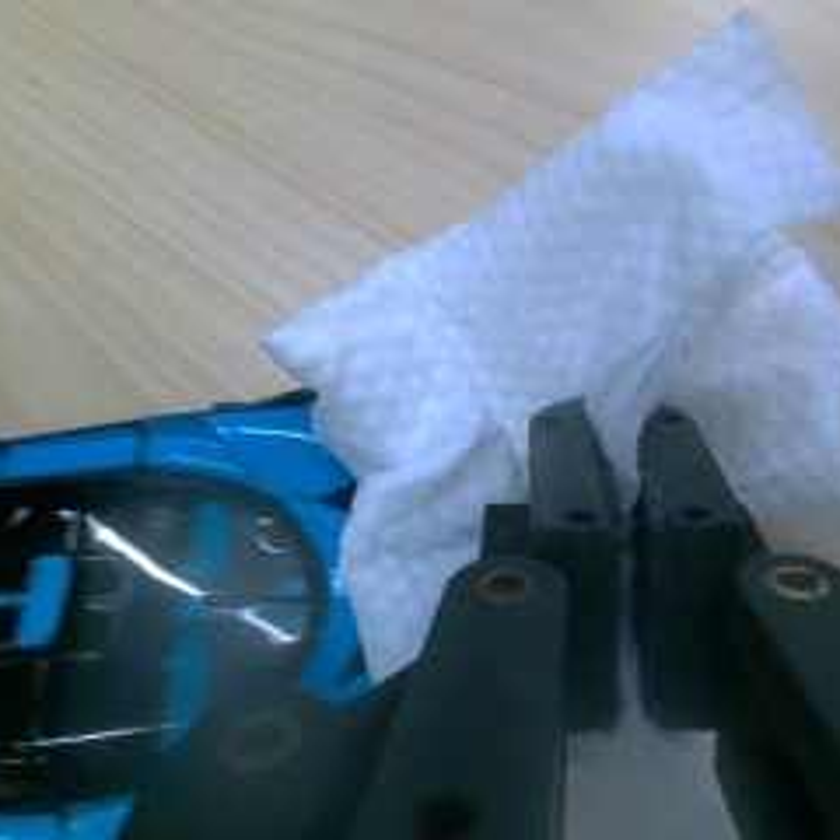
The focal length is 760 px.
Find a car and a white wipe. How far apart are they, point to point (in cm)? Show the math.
Car: at (61, 582), depth ≈ 9.4 cm
White wipe: at (624, 292), depth ≈ 9.8 cm
Gap across the image ≈ 8.0 cm
Depth gap = 9.8 - 9.4 = 0.4 cm
Total distance = sqrt(gap across the image^2 + depth gap^2) = sqrt(8.0^2 + 0.4^2) = 8.0 cm
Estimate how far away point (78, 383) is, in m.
0.15
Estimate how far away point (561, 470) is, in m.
0.08
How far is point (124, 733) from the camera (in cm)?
9.3
